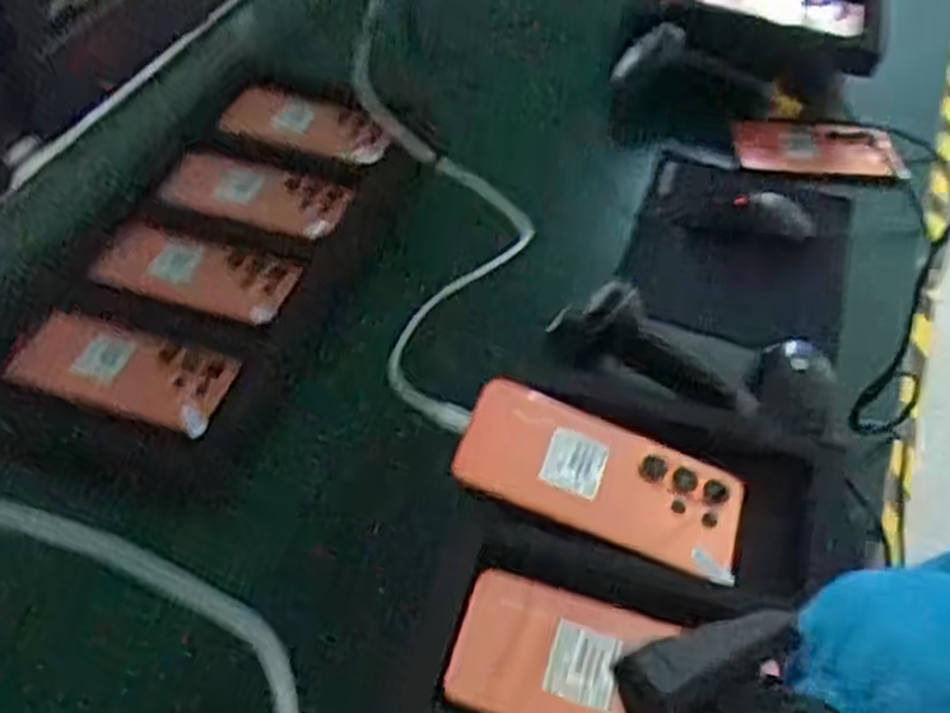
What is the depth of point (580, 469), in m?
0.573
